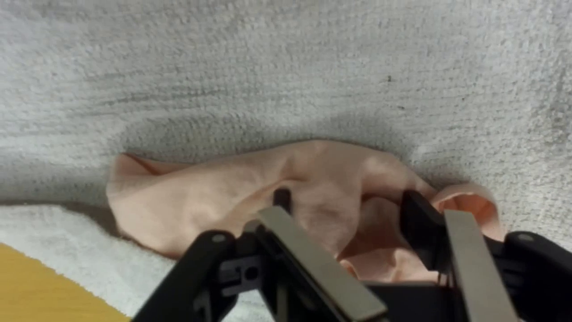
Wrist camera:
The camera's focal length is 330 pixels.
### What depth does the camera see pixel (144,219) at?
Approximately 7.0 inches

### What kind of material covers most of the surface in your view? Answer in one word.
Fabric

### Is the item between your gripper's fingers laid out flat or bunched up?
It is bunched up and wrinkled.

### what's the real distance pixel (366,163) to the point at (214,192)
Approximately 3.0 inches

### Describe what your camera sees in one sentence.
A black gripper with two pale-tipped fingers is over a crumpled peach-pink cloth lying on a whitish textured fabric, with a bit of yellow-orange surface showing in the lower left corner.

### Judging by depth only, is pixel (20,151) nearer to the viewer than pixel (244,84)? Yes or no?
No

